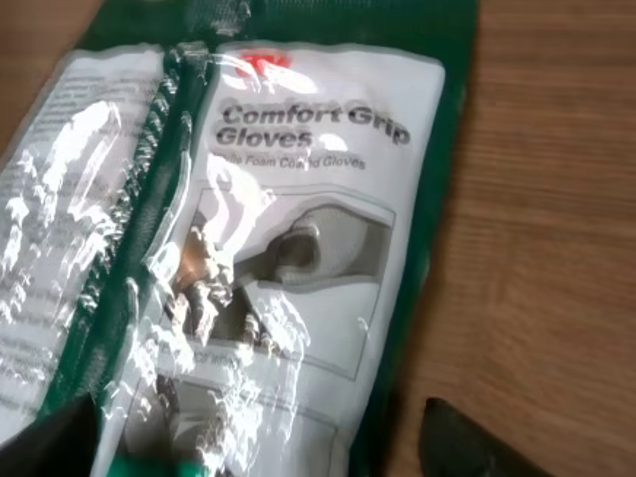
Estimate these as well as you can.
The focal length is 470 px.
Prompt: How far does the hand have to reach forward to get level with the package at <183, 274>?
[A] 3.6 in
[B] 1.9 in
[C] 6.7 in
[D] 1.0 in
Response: D

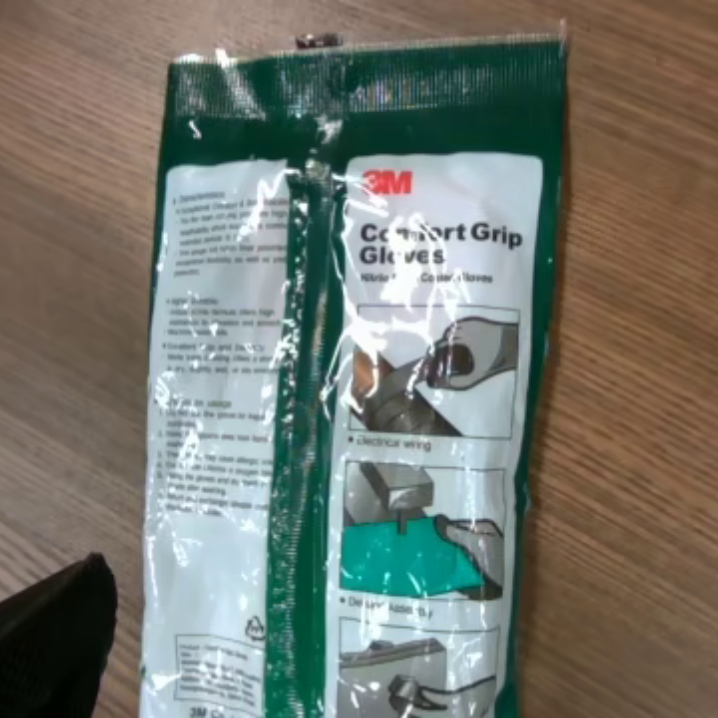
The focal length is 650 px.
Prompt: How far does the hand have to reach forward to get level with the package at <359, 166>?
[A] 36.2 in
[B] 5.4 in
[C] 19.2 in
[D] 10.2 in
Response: B

